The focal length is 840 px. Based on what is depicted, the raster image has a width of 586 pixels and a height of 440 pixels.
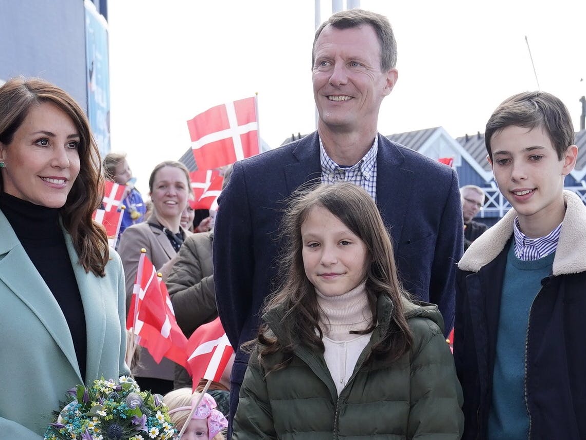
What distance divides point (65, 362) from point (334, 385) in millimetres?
961

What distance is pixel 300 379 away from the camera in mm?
3062

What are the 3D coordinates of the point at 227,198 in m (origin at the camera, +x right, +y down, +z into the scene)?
(-0.28, -0.09, 3.55)

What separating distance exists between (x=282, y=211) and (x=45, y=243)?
3.14 ft

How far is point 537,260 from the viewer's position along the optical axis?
3190 mm

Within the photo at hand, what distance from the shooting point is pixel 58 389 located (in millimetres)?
2854

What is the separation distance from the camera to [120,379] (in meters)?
2.86

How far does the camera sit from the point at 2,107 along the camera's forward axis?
9.53ft

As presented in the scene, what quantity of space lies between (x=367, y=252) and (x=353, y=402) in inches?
22.6

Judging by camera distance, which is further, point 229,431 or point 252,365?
point 229,431

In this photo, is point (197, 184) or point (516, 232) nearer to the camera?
point (516, 232)

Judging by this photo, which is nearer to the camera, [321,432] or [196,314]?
[321,432]

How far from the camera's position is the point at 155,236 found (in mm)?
6481

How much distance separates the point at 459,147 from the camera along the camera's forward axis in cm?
3695

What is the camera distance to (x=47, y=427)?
274 centimetres

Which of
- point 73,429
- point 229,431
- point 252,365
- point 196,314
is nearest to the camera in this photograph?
point 73,429

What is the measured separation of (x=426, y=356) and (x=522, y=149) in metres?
0.85

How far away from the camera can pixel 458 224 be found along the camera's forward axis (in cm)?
360

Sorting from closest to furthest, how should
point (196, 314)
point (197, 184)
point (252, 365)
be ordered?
point (252, 365), point (196, 314), point (197, 184)

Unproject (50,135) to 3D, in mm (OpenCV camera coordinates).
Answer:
(-867, -303, 2967)

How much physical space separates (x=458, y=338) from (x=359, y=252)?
0.55 meters

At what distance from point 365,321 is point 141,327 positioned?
2.60m

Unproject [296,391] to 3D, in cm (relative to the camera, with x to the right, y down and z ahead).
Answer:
(1, 62, 306)
